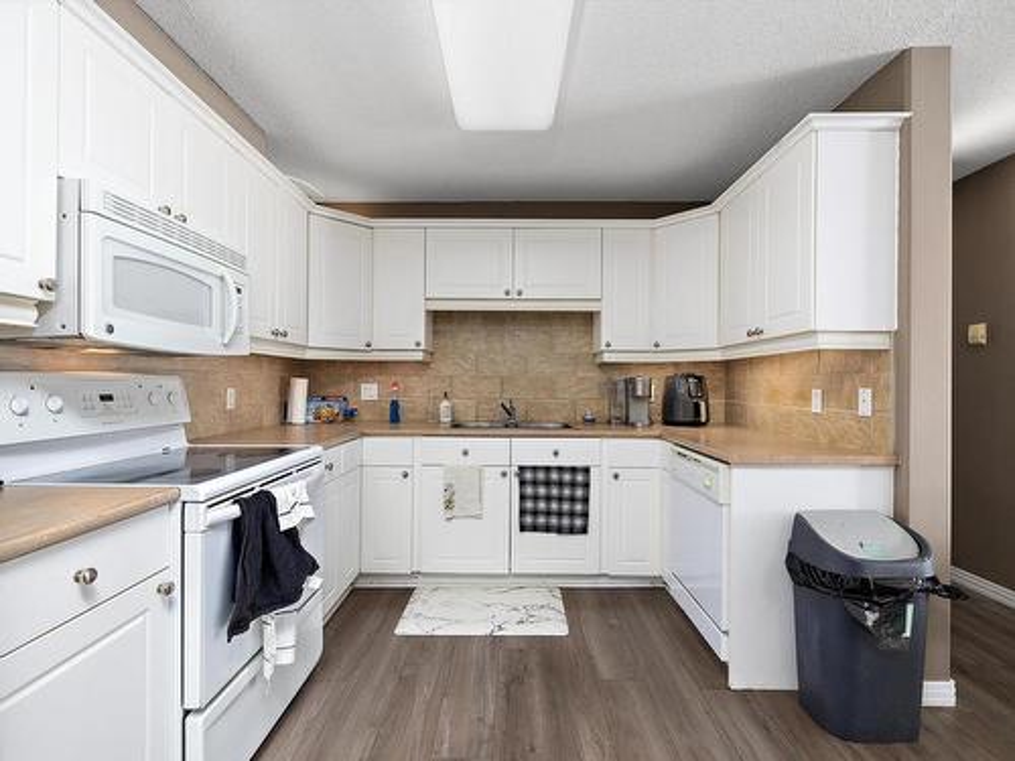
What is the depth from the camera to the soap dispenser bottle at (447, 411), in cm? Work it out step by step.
Opposite edges: (445, 391), (445, 426)
Physical size parallel to the image plane ≈ 23.5 cm
Apparent size = 426 - 391 = 35 px
Focal length ≈ 550 px
Distance from the camera = focal length × physical size / apparent size = 550 × 23.5 / 35 = 369.3 cm
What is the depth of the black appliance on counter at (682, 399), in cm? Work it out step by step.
Opposite edges: (685, 372), (685, 426)
Physical size parallel to the image plane ≈ 33.7 cm
Apparent size = 426 - 372 = 54 px
Distance from the camera = focal length × physical size / apparent size = 550 × 33.7 / 54 = 343.2 cm
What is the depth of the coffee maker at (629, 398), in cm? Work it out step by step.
Opposite edges: (633, 376), (633, 426)
Physical size parallel to the image plane ≈ 33.2 cm
Apparent size = 426 - 376 = 50 px
Distance from the camera = focal length × physical size / apparent size = 550 × 33.2 / 50 = 365.2 cm
